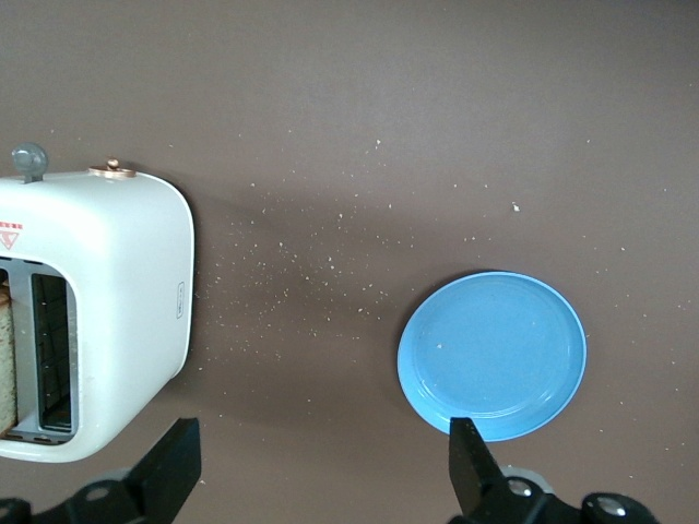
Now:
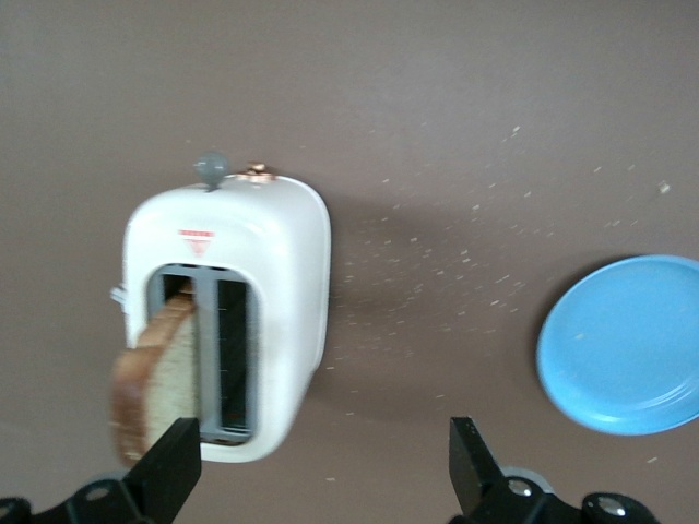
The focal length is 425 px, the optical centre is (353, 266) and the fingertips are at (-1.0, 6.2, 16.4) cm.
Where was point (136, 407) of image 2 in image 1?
out of view
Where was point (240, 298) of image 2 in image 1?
[63, 293]
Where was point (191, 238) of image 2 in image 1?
[1, 229]
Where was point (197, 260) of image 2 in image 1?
[7, 252]
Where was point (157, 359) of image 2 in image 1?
out of view
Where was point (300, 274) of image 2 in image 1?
[126, 272]
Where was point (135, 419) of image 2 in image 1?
out of view
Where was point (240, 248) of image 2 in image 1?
[53, 242]
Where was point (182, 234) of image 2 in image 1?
out of view
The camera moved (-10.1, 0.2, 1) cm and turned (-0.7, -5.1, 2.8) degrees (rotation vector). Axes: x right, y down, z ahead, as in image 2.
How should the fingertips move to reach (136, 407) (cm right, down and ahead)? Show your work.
Match in image 1: out of view, so can't triangulate
Estimated depth ≈ 24.9 cm
Right of the camera ≈ -12.9 cm
Down from the camera ≈ 8.4 cm
Offset = (right, down, depth) - fingertips = (-12.9, 8.4, 24.9) - (-1.0, 6.2, 16.4) = (-11.9, 2.2, 8.5) cm
Between the fingers? no
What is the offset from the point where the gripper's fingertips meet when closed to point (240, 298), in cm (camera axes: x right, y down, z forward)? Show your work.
Match in image 1: (63, 293)
Lens distortion: small
With the camera's turn undone = (63, 293) rotated by (0.7, 5.1, -2.8) degrees = (117, 299)
Parallax in x = 117 - 240 = -123 px
Pixels from centre = 117 - 353 = -236 px
Depth = (focal length · move right - pixels from centre · move ahead) / parallax = (425 · (-10.1) - (-236) · 1) / (-123) = (-4292.5 - (-236)) / (-123) = -4056.5 / (-123) = 33.0 cm
Right of the camera = (x - centre x) · depth / focal length = (240 - 353) · 33.0 / 425 = -8.8 cm
Down from the camera = (y - centre y) · depth / focal length = (298 - 266) · 33.0 / 425 = 2.5 cm
Offset = (right, down, depth) - fingertips = (-8.8, 2.5, 33.0) - (-1.0, 6.2, 16.4) = (-7.8, -3.7, 16.6) cm
Between the fingers? no
